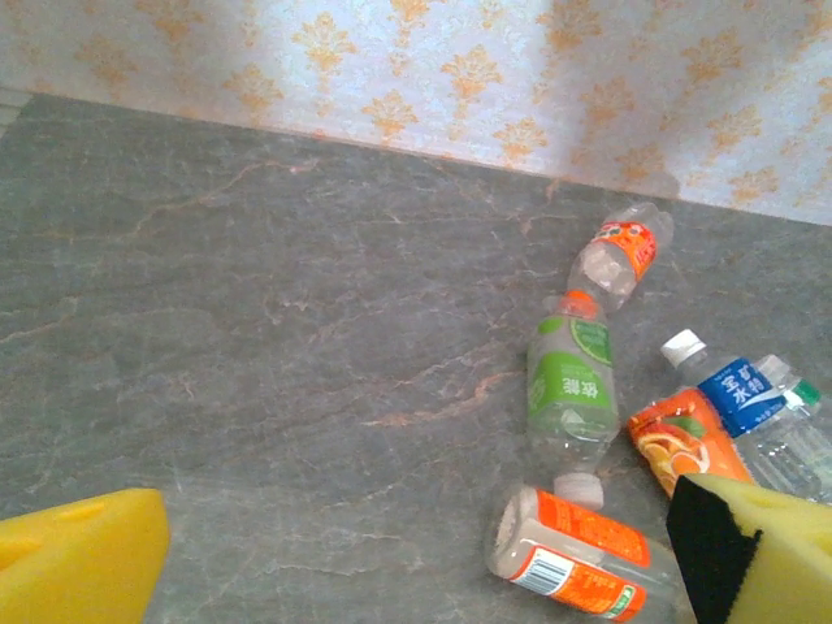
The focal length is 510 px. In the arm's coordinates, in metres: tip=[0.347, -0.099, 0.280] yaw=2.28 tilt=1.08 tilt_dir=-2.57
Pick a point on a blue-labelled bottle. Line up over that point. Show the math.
Blue-labelled bottle: at (739, 390)
Where the gripper would land: (320, 617)
Error right in the image ≈ 0.299 m
Error up in the image ≈ 0.149 m
Image right, in the arm's axes = (cos(yaw), sin(yaw)) = (cos(2.28), sin(2.28)) = (-0.651, 0.759)
Image up, in the arm's axes = (-sin(yaw), cos(yaw)) = (-0.759, -0.651)
Move = error right · image right + error up · image up = 0.299 · (-0.651, 0.759) + 0.149 · (-0.759, -0.651) = (-0.308, 0.130) m
Target = tip + move = (0.347, -0.099) + (-0.308, 0.130) = (0.039, 0.031) m
Distance to move = √((-0.308)² + 0.130²) = 0.334 m
Already lined up (within 0.02 m)? 0.334 ≥ 0.02, so no
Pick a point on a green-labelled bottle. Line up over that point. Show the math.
Green-labelled bottle: at (570, 390)
Where the gripper would land: (320, 617)
Error right in the image ≈ 0.160 m
Error up in the image ≈ 0.139 m
Image right, in the arm's axes = (cos(yaw), sin(yaw)) = (cos(2.28), sin(2.28)) = (-0.651, 0.759)
Image up, in the arm's axes = (-sin(yaw), cos(yaw)) = (-0.759, -0.651)
Move = error right · image right + error up · image up = 0.160 · (-0.651, 0.759) + 0.139 · (-0.759, -0.651) = (-0.210, 0.031) m
Target = tip + move = (0.347, -0.099) + (-0.210, 0.031) = (0.137, -0.068) m
Distance to move = √((-0.210)² + 0.031²) = 0.212 m
Already lined up (within 0.02 m)? 0.212 ≥ 0.02, so no
